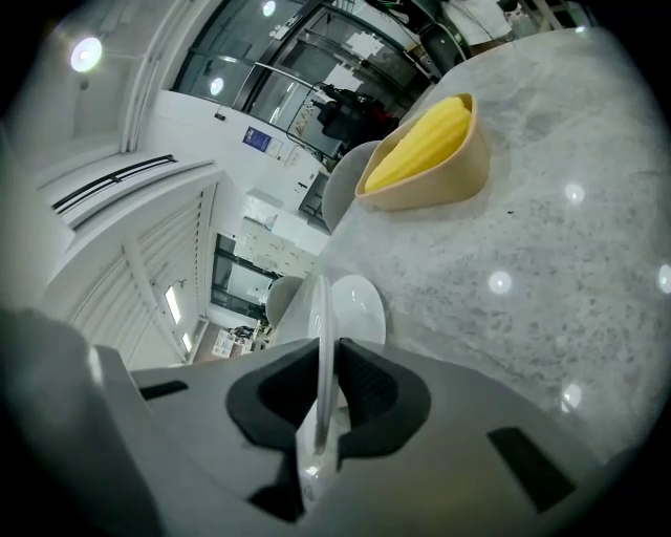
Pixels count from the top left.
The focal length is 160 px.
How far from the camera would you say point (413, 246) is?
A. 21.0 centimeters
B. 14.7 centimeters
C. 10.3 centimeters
B.
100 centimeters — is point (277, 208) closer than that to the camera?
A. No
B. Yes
A.
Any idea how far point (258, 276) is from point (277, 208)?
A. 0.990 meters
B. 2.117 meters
B.
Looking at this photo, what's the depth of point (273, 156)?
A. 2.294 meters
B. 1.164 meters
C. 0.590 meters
A.
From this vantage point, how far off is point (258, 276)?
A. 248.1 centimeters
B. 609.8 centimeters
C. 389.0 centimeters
C.
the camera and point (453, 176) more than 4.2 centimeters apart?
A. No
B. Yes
B.
